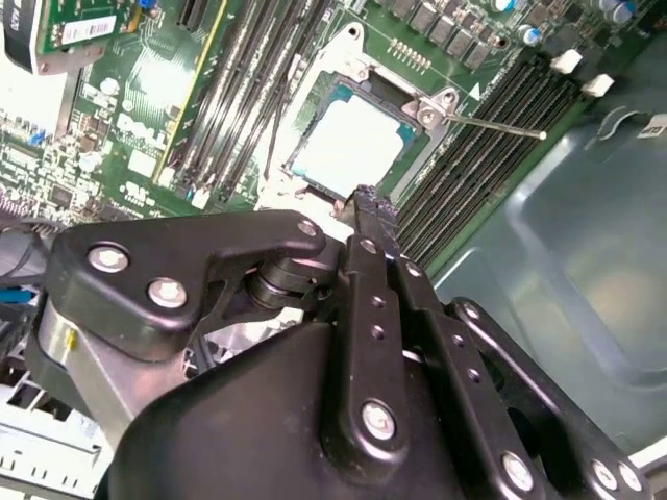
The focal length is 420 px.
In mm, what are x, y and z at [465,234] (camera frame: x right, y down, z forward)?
(80, -8, 247)

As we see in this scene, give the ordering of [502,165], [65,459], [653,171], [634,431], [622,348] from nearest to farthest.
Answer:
[634,431]
[622,348]
[653,171]
[502,165]
[65,459]

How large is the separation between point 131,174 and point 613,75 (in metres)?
0.255

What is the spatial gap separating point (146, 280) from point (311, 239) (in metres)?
0.049

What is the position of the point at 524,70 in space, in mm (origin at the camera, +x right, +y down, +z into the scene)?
(91, -83, 192)

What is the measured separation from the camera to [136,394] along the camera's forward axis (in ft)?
0.209

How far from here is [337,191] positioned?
0.227 metres

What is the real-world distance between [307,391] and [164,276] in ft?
0.106

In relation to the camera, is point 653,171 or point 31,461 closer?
point 653,171

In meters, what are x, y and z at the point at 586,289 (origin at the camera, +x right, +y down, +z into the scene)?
(0.102, 0.016, 0.164)

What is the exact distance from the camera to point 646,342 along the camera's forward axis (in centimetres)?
13.3

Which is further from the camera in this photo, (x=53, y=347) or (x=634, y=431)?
(x=634, y=431)

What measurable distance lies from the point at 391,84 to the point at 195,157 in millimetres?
108

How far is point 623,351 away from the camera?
0.455 ft

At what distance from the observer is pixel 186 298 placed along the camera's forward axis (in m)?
0.071

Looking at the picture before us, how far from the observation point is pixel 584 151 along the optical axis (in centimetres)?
20.2

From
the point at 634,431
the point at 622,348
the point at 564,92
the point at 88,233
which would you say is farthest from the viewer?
the point at 564,92

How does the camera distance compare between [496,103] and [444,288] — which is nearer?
[496,103]

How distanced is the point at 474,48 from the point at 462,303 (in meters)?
0.128

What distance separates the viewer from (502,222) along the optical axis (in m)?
0.231

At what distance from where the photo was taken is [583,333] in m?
0.156

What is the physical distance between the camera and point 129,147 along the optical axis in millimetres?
224

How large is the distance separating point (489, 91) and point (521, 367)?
0.149 m
